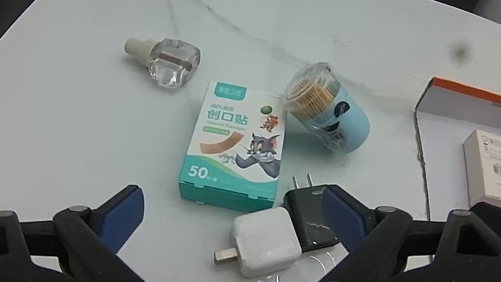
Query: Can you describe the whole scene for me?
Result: Several small household items sit on a white tabletop with faint grey veins, including a cartoon-decorated box, a container of toothpicks, a small clear bottle and two plugs. Part of an open box with an orange edge is visible on the right. Dark gripper fingers with blue pads reach in from the bottom corners.
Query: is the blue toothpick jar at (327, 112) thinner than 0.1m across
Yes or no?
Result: Yes
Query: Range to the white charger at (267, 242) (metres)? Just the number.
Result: 0.209
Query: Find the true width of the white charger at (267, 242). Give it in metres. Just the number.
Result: 0.055
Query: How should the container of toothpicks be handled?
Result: Grip it gently around its body and keep it upright so the toothpicks don't spill out.
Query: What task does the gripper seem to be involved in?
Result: It seems to be picking up or sorting small household items on a table.
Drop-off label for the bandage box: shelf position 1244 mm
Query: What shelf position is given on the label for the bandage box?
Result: 1244 mm
